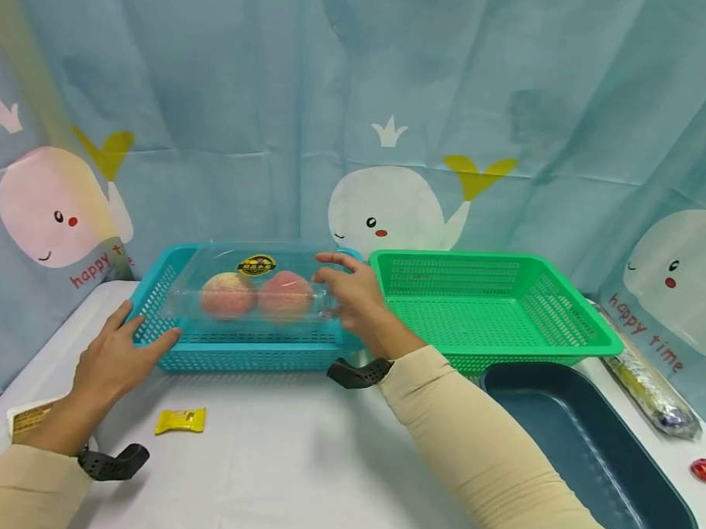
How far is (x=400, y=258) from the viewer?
0.68m

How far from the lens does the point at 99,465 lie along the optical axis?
346 millimetres

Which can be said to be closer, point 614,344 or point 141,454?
point 141,454

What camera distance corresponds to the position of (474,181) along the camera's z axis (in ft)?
1.99

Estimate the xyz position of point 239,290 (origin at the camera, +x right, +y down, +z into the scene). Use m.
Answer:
(-0.151, 0.039, 0.475)

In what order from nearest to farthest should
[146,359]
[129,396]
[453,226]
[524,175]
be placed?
[146,359] → [129,396] → [524,175] → [453,226]

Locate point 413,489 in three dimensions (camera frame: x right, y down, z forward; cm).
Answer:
(7.1, 29.2, 42.0)

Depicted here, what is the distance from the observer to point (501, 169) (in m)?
0.59

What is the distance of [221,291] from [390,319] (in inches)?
8.98

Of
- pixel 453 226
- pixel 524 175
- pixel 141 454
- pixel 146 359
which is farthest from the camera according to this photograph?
pixel 453 226

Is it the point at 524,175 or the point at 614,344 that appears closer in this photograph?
the point at 614,344

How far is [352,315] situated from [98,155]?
0.48 metres

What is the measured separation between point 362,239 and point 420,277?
0.15 metres

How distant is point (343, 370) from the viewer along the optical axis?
0.36 meters

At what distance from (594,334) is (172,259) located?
702 millimetres

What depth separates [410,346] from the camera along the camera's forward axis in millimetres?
388

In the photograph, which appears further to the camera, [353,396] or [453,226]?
[453,226]

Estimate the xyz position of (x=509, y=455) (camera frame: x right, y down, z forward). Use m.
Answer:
(0.130, 0.177, 0.301)

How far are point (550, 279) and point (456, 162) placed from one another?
0.30 m

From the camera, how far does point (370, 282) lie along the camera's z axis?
0.44m

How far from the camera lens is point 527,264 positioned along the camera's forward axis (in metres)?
0.71

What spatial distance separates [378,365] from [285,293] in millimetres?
171

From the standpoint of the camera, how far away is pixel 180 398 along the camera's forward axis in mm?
501
